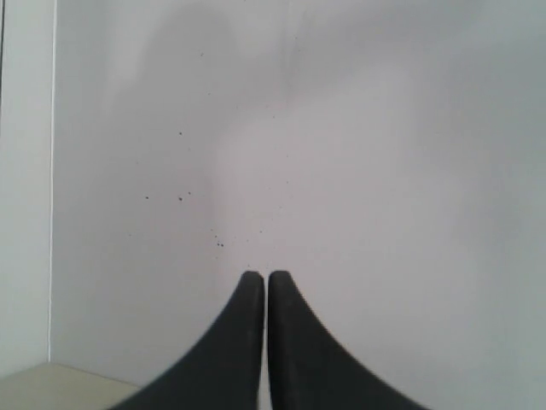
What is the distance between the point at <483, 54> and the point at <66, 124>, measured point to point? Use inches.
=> That's roughly 36.3 in.
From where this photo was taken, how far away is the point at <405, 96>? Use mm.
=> About 653 mm from the camera.
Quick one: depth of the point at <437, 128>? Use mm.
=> Roughly 632 mm.
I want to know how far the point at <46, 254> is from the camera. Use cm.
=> Maybe 106.5 cm.
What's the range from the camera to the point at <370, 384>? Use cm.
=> Depth: 6.6 cm.
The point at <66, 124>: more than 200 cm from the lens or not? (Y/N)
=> N
